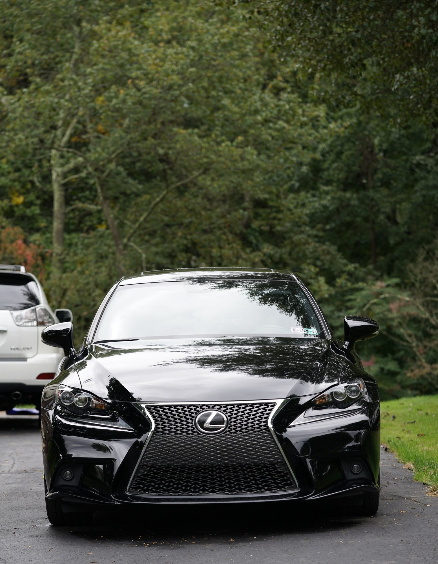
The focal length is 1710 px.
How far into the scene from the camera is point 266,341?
10781 mm

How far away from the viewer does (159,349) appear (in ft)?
34.0

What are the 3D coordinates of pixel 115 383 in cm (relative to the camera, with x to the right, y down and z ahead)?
(-57, 56, 937)

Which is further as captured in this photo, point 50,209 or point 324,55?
point 50,209

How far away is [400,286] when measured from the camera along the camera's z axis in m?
60.9

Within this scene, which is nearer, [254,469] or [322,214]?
[254,469]

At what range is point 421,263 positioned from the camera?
2053 inches

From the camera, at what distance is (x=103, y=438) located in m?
9.02

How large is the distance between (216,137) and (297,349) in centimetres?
3820

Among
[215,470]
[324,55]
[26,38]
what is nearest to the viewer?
[215,470]

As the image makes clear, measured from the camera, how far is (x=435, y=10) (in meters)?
17.8

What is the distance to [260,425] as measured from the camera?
8914 mm

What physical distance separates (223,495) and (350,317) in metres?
3.45

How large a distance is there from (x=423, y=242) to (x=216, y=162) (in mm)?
17702

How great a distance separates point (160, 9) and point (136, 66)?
583 cm

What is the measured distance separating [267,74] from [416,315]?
10994mm

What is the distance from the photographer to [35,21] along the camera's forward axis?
156 feet

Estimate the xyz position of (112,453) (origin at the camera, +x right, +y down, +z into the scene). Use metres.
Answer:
(-0.56, 0.89, 8.95)

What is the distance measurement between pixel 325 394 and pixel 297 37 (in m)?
12.3

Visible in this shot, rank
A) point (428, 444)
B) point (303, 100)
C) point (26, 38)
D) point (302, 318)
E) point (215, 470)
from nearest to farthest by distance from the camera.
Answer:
point (215, 470) < point (302, 318) < point (428, 444) < point (26, 38) < point (303, 100)

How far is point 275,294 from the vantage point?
12.3 meters

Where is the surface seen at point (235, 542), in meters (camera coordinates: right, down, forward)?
(0.09, 1.38, 9.05)

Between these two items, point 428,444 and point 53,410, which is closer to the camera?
point 53,410
